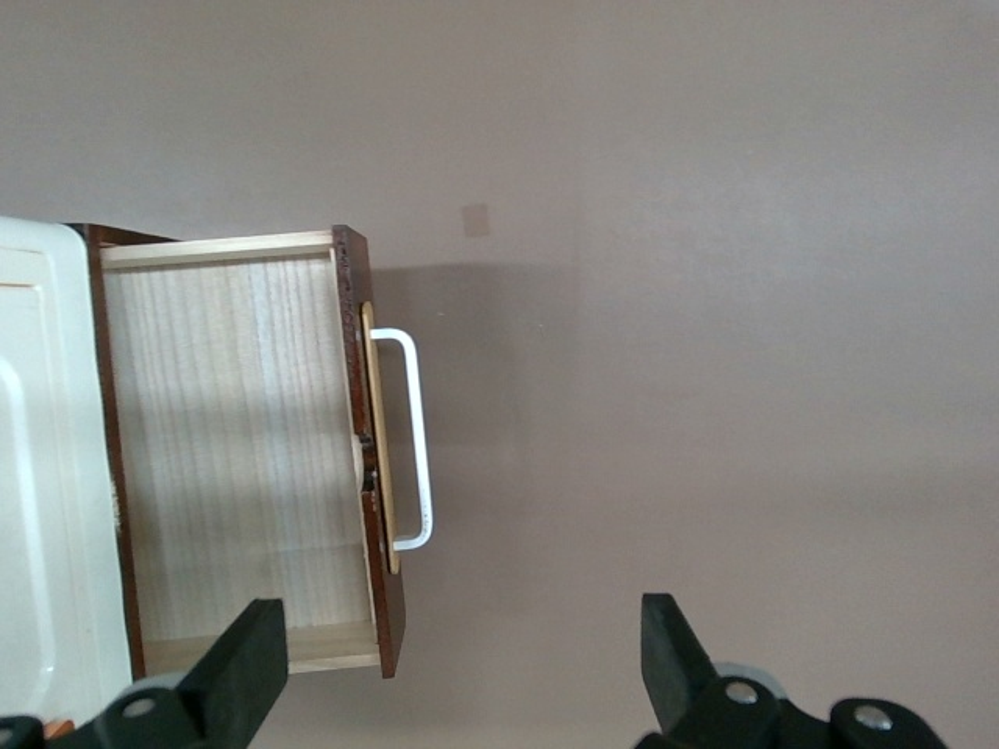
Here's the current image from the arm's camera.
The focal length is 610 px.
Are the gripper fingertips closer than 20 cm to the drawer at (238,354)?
No
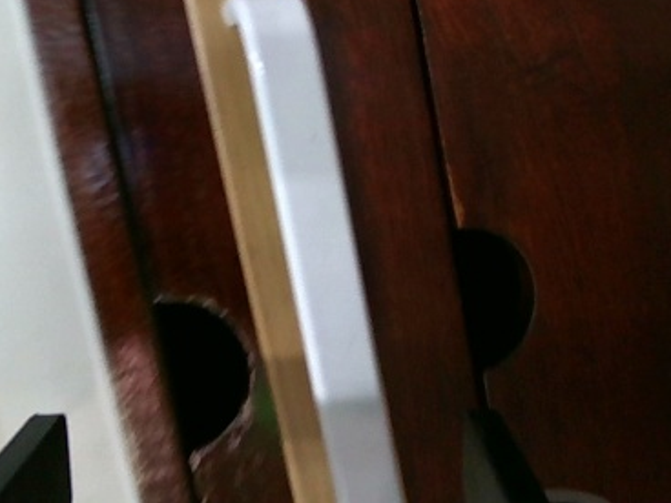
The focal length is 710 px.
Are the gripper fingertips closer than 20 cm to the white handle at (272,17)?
Yes
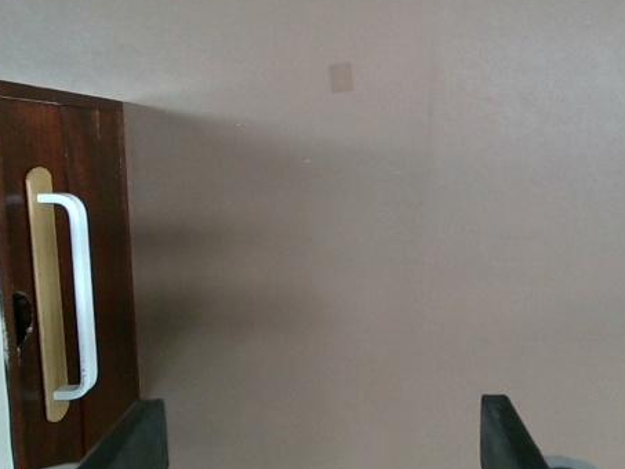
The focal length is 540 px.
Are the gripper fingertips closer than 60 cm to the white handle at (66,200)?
Yes
